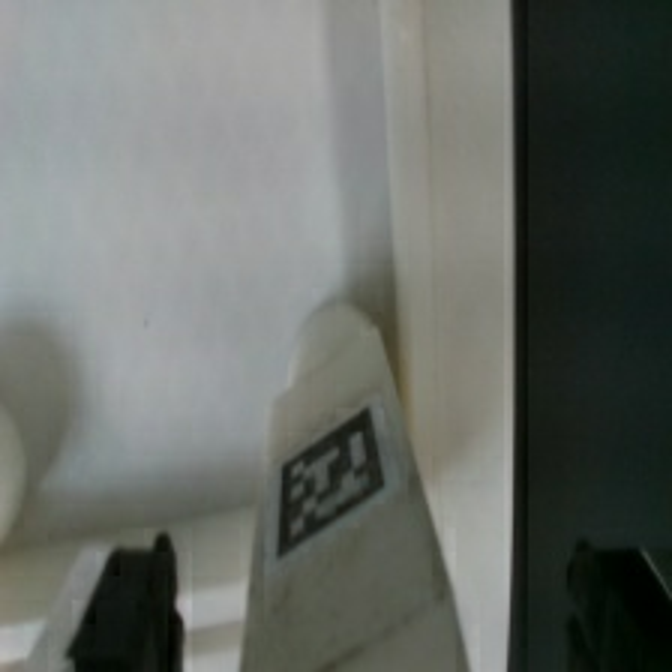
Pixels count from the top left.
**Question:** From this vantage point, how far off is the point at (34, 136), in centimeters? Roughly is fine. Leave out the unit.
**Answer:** 13

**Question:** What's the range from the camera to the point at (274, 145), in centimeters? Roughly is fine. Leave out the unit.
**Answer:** 14

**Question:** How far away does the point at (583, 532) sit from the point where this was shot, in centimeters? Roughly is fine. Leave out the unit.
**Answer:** 17

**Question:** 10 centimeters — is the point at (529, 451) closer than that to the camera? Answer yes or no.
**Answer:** No.

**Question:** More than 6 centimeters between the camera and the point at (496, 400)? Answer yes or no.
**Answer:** Yes.

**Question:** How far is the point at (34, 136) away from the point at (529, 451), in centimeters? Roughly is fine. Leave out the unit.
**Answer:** 16

